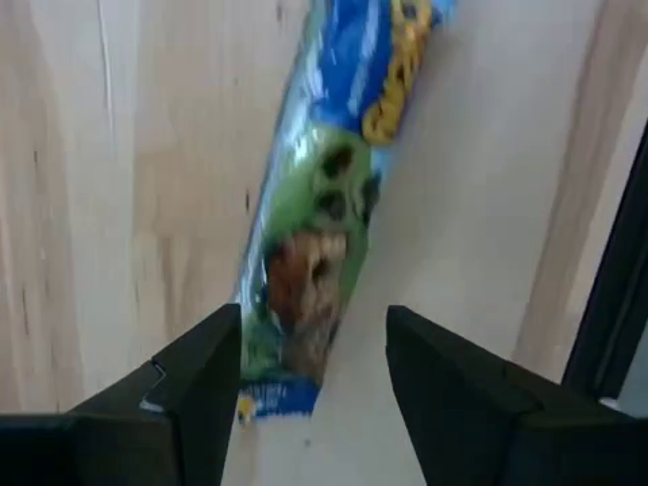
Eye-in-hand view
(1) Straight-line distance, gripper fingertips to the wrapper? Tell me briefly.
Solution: The Euclidean distance from the gripper fingertips to the wrapper is 7.0 cm.
